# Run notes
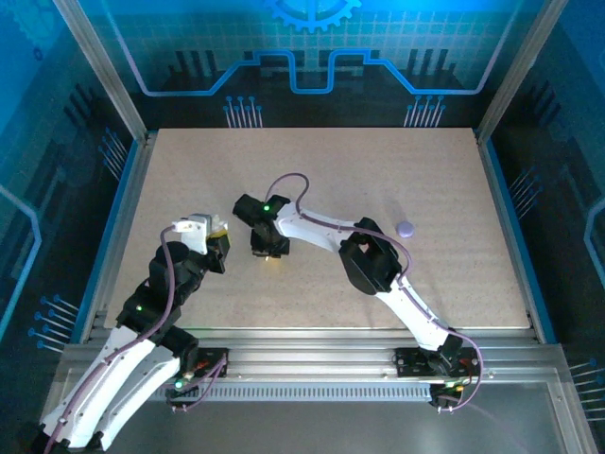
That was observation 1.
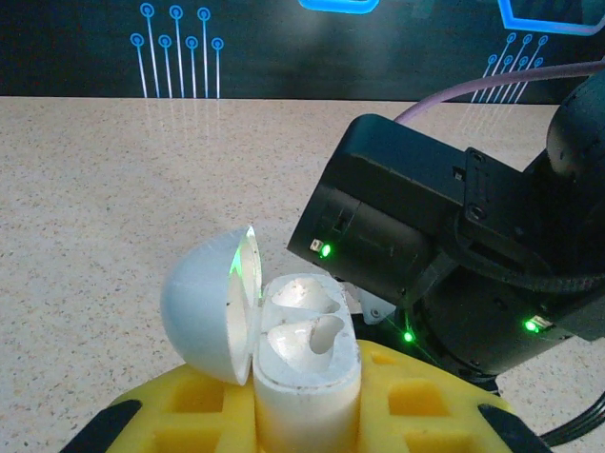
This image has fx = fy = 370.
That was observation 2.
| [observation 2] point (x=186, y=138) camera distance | 513 mm. |
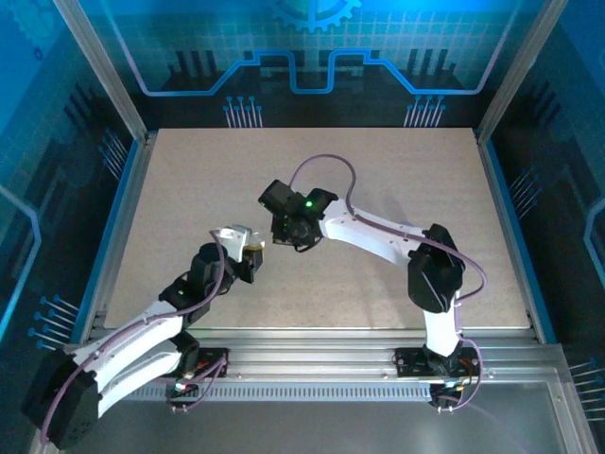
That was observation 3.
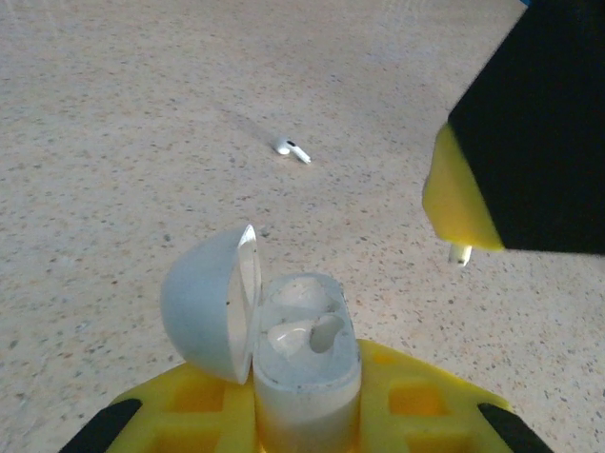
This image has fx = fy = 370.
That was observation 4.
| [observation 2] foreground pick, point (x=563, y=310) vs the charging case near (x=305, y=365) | The charging case near (x=305, y=365). |
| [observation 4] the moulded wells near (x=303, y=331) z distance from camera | 75 mm. |
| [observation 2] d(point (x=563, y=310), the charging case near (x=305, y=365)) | 95 mm. |
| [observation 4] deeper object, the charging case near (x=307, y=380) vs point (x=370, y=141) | Point (x=370, y=141). |
